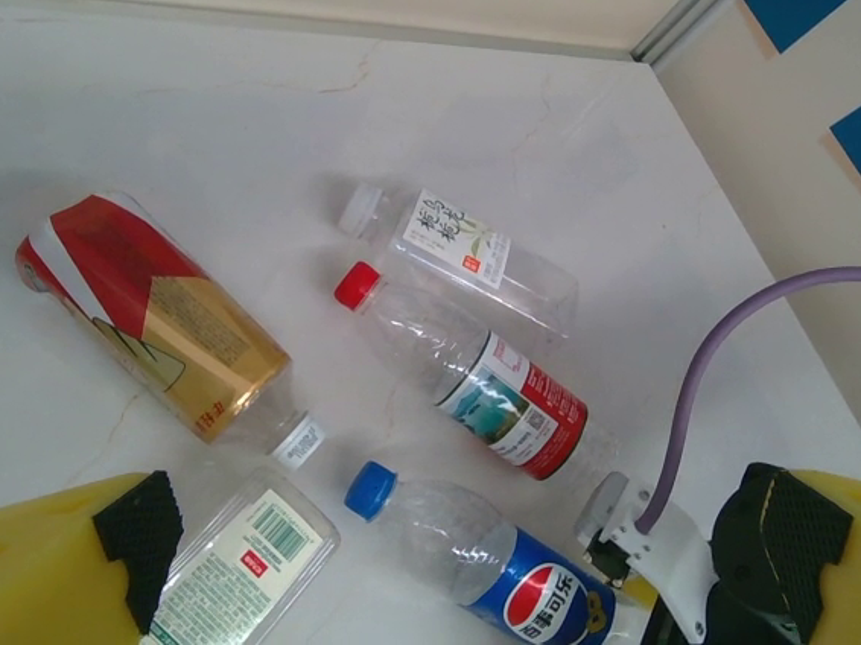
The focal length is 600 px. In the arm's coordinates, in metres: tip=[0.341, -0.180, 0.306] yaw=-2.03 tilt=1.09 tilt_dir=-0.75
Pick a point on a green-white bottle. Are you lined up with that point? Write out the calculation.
Green-white bottle: pixel (242, 560)
Spot straight below the gripper: (222, 602)
Error right in the picture: about 0.005 m
Error up in the picture: about 0.016 m
Picture right, in the arm's axes = (cos(yaw), sin(yaw)) = (cos(-2.03), sin(-2.03)) = (-0.443, -0.896)
Picture up, in the arm's axes = (-sin(yaw), cos(yaw)) = (0.896, -0.443)
Move = error right * picture right + error up * picture up = 0.005 * (-0.443, -0.896) + 0.016 * (0.896, -0.443) = (0.012, -0.012) m
Goal = tip + move = (0.341, -0.180) + (0.012, -0.012) = (0.353, -0.192) m
Length of the move = sqrt(0.012^2 + (-0.012)^2) = 0.017 m
Lined up (within 0.02 m)? 0.017 < 0.02, so yes
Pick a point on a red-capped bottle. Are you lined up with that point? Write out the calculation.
Red-capped bottle: pixel (479, 379)
Spot straight below the gripper: (222, 602)
Error right in the picture: about 0.137 m
Error up in the picture: about 0.134 m
Picture right, in the arm's axes = (cos(yaw), sin(yaw)) = (cos(-2.03), sin(-2.03)) = (-0.443, -0.896)
Picture up, in the arm's axes = (-sin(yaw), cos(yaw)) = (0.896, -0.443)
Move = error right * picture right + error up * picture up = 0.137 * (-0.443, -0.896) + 0.134 * (0.896, -0.443) = (0.059, -0.182) m
Goal = tip + move = (0.341, -0.180) + (0.059, -0.182) = (0.400, -0.362) m
Length of the move = sqrt(0.059^2 + (-0.182)^2) = 0.191 m
Lined up (within 0.02 m)? 0.191 >= 0.02, so no
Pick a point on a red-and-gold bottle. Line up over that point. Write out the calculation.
Red-and-gold bottle: pixel (152, 309)
Spot straight below the gripper: (222, 602)
Error right in the picture: about -0.059 m
Error up in the picture: about 0.129 m
Picture right, in the arm's axes = (cos(yaw), sin(yaw)) = (cos(-2.03), sin(-2.03)) = (-0.443, -0.896)
Picture up, in the arm's axes = (-sin(yaw), cos(yaw)) = (0.896, -0.443)
Move = error right * picture right + error up * picture up = -0.059 * (-0.443, -0.896) + 0.129 * (0.896, -0.443) = (0.142, -0.004) m
Goal = tip + move = (0.341, -0.180) + (0.142, -0.004) = (0.483, -0.184) m
Length of the move = sqrt(0.142^2 + (-0.004)^2) = 0.142 m
Lined up before the move (within 0.02 m)? 0.142 >= 0.02, so no
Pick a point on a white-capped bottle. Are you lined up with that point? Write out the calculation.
White-capped bottle: pixel (464, 251)
Spot straight below the gripper: (222, 602)
Error right in the picture: about 0.128 m
Error up in the picture: about 0.233 m
Picture right, in the arm's axes = (cos(yaw), sin(yaw)) = (cos(-2.03), sin(-2.03)) = (-0.443, -0.896)
Picture up, in the arm's axes = (-sin(yaw), cos(yaw)) = (0.896, -0.443)
Move = error right * picture right + error up * picture up = 0.128 * (-0.443, -0.896) + 0.233 * (0.896, -0.443) = (0.152, -0.218) m
Goal = tip + move = (0.341, -0.180) + (0.152, -0.218) = (0.493, -0.398) m
Length of the move = sqrt(0.152^2 + (-0.218)^2) = 0.266 m
Lined up (within 0.02 m)? 0.266 >= 0.02, so no
